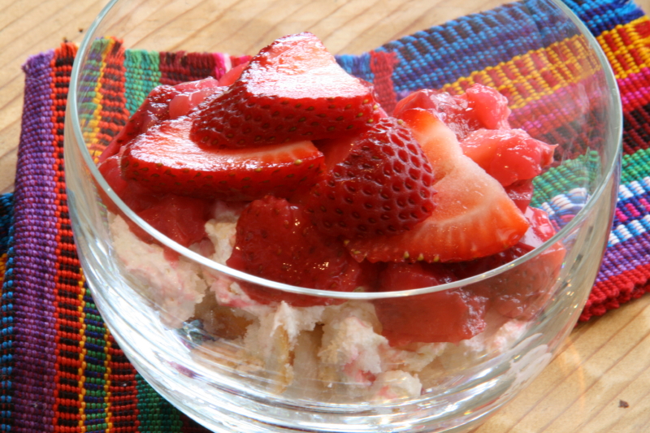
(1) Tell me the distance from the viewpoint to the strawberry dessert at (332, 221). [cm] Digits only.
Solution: 18.5
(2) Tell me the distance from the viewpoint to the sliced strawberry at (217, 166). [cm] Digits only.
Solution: 19.2
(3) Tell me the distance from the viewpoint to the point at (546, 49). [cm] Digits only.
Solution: 24.0
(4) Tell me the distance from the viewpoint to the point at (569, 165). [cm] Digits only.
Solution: 23.2
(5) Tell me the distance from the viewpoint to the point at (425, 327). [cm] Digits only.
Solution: 17.9
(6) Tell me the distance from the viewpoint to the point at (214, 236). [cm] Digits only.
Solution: 19.1
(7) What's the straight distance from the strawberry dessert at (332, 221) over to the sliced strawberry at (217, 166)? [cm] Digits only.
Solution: 2.5
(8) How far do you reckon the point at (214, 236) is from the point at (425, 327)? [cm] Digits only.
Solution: 4.3
